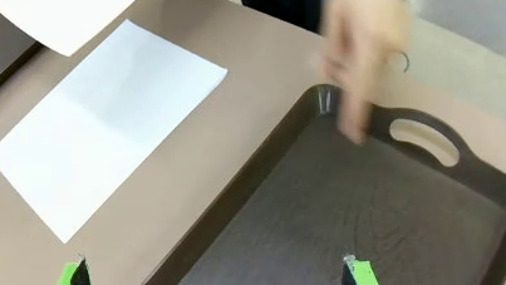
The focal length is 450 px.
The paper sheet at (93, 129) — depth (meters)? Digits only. 0.582
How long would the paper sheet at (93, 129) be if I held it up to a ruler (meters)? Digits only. 0.294
